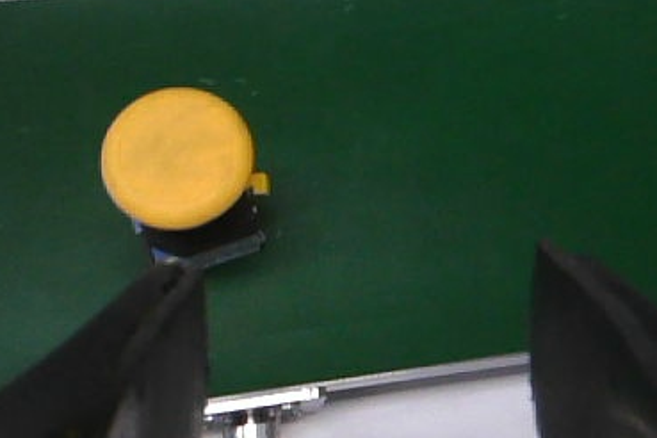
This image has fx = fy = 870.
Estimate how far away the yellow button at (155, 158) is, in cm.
23.0
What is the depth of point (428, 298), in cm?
28.6
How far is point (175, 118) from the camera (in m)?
0.240
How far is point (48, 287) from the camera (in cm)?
27.9
